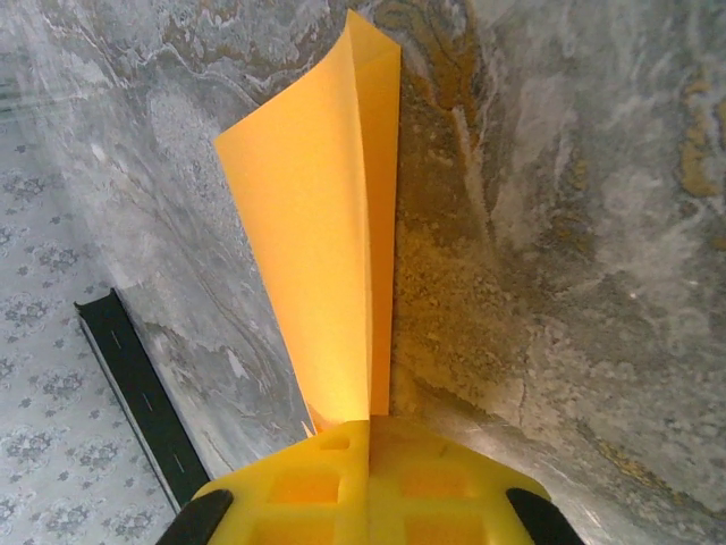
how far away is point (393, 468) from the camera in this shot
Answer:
The camera is 7.0 cm from point (393, 468).
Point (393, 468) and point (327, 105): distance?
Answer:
I'd say 6.9 cm.
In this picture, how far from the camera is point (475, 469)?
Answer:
Its depth is about 6.9 cm.
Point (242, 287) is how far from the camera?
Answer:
Close to 18.0 cm.
